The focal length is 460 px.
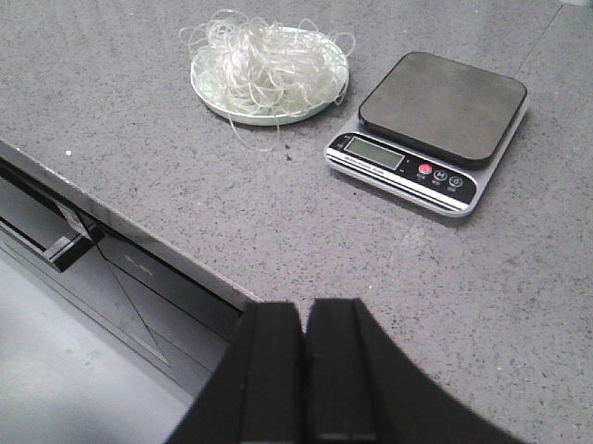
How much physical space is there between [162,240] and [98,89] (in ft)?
0.841

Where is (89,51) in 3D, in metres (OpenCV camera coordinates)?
(-0.270, -0.212, 0.608)

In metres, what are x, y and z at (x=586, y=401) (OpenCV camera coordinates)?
(0.197, 0.129, 0.310)

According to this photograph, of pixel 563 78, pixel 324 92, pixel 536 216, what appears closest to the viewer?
pixel 536 216

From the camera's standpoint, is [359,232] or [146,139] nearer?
[359,232]

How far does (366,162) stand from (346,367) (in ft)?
1.178

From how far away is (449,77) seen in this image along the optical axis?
490 millimetres

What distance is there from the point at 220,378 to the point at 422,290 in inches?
12.19

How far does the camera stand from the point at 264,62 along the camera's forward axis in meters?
0.457

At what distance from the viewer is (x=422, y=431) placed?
0.067 m

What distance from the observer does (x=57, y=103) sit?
53.6 cm

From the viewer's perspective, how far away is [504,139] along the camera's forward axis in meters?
0.445

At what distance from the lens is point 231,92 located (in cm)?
48.7

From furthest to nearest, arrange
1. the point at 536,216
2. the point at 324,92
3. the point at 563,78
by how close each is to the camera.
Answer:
the point at 563,78 → the point at 324,92 → the point at 536,216

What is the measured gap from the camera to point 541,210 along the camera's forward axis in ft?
1.366

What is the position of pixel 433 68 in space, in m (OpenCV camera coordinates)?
(0.152, -0.155, 0.499)

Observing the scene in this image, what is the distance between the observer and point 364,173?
16.64 inches

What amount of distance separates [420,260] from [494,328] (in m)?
0.076

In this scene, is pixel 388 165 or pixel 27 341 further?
pixel 27 341

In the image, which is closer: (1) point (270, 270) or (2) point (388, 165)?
(1) point (270, 270)

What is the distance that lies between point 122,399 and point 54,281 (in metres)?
0.359

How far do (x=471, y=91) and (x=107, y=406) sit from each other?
115.0 centimetres

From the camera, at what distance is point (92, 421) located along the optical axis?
45.52 inches
